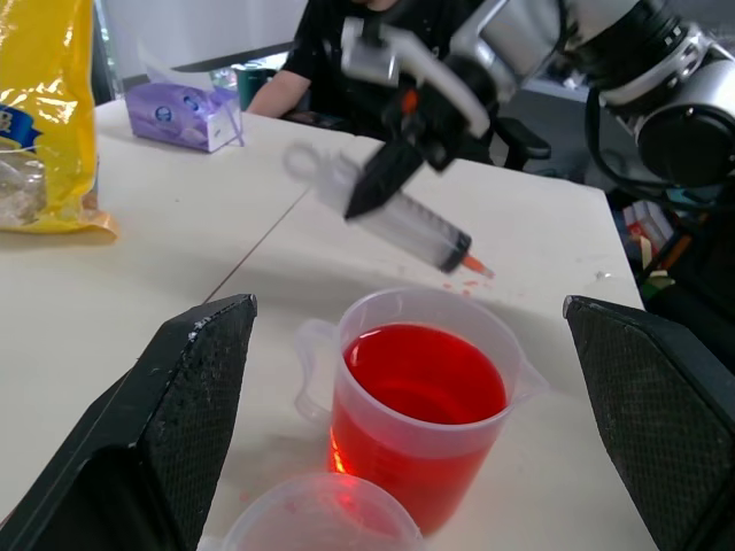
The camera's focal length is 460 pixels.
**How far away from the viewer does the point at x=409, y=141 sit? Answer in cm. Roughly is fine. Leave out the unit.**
28

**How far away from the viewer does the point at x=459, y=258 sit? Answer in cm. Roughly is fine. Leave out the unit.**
33

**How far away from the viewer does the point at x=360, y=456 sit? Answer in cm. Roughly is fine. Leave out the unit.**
21

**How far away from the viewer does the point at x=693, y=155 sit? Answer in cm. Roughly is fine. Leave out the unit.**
29

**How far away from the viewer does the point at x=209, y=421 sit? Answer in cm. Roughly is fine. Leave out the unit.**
7

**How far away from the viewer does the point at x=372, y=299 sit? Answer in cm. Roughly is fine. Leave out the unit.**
24

